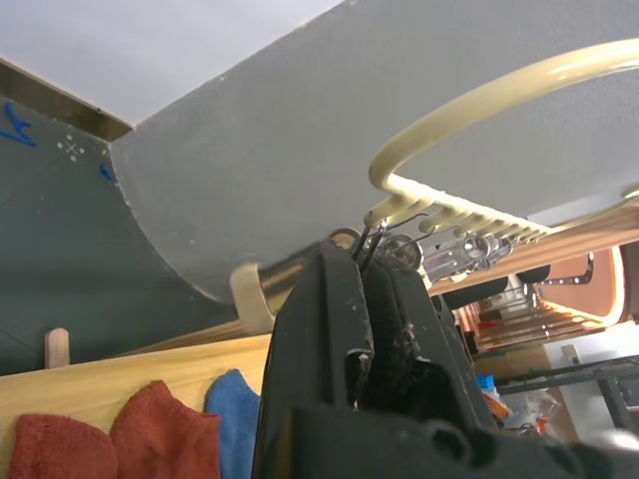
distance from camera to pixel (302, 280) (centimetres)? 7.9 centimetres
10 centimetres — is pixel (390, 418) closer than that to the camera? Yes
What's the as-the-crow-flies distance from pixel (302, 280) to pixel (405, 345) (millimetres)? 24 millimetres
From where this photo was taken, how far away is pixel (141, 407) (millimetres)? 281 millimetres
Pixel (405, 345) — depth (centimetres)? 6.5 centimetres
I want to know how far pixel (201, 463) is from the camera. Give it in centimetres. 29.3 centimetres
